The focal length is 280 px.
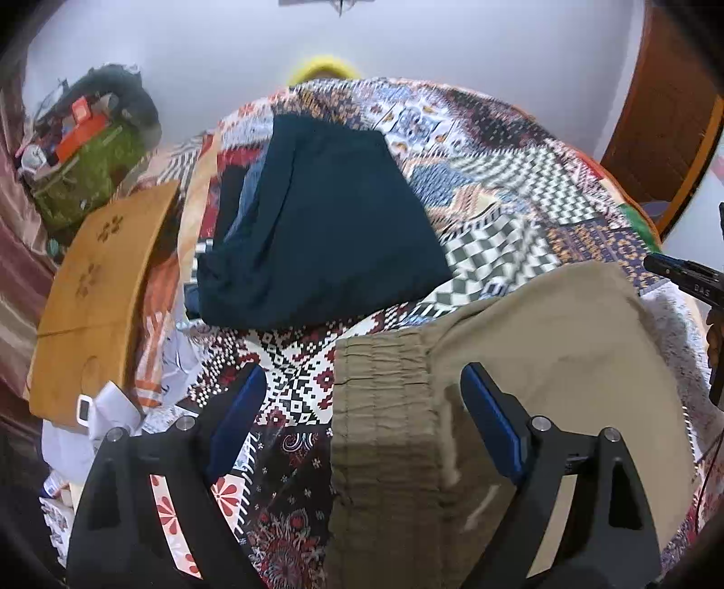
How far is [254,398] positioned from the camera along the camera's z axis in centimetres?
9.6

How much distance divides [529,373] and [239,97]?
1.46 metres

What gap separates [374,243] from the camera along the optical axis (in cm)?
28.0

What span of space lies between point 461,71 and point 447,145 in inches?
43.28

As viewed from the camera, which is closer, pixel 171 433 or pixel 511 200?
pixel 171 433

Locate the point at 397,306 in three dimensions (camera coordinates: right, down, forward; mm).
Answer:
(31, 14, 256)

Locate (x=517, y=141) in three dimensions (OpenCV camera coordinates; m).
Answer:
(0.317, -0.310, 0.448)

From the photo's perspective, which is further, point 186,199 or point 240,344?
point 186,199

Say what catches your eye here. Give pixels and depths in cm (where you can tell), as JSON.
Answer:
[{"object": "patchwork bedspread", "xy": [498, 159], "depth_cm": 43.9}, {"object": "brown door", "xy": [665, 100]}, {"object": "wooden lap table", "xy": [95, 295]}, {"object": "folded dark teal garment", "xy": [326, 227], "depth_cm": 29.0}]

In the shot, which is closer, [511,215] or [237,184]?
[511,215]

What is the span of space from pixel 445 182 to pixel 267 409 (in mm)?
335

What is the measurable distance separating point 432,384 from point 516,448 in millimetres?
73

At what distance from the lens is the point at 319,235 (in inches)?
11.14

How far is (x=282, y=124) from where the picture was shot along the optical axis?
33.9cm

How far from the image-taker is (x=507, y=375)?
13.1 centimetres

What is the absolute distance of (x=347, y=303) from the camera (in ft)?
0.83

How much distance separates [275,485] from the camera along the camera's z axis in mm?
160

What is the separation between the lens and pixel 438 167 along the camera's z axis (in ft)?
1.23
